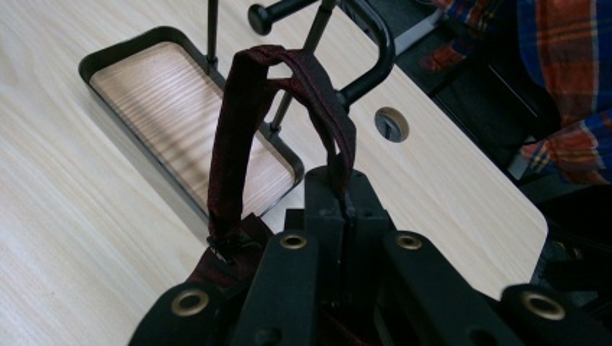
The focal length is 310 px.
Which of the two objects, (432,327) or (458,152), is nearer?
(432,327)

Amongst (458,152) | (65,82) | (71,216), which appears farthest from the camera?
(458,152)

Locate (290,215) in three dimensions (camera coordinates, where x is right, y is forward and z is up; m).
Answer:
(-0.004, 0.095, -0.013)

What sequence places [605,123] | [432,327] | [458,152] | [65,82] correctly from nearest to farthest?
[432,327], [65,82], [458,152], [605,123]

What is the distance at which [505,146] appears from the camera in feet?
4.471

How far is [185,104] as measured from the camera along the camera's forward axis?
0.982ft

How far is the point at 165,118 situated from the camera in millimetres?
288

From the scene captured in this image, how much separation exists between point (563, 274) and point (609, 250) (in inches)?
6.65

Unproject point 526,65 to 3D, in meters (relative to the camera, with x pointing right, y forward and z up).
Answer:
(0.581, 0.820, 0.283)

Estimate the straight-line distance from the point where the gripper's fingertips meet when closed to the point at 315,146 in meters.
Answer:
0.232

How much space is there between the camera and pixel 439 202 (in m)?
0.371

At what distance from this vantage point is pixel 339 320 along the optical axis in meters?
0.086

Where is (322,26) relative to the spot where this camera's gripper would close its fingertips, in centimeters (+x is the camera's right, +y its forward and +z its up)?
(0.1, 6.5, 9.0)

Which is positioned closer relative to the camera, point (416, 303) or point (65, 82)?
point (416, 303)

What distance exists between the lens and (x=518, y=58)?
0.883m

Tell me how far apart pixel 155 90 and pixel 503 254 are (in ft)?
1.399

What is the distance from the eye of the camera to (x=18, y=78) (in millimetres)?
268

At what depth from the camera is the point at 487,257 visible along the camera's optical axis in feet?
1.202

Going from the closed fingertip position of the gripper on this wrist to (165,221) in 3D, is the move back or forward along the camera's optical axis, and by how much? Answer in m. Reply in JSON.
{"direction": "forward", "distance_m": 0.154}

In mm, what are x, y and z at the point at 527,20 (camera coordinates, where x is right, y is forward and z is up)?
(540, 757, 370)

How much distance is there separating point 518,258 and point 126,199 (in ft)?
1.432

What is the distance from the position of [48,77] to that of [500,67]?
1057 millimetres

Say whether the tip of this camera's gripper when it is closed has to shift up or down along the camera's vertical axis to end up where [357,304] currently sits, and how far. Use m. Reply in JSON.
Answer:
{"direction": "down", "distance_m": 0.029}

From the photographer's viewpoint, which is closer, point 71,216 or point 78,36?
point 71,216

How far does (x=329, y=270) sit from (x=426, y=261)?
0.087ft

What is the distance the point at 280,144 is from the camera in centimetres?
30.4

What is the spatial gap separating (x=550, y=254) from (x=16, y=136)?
1.604m
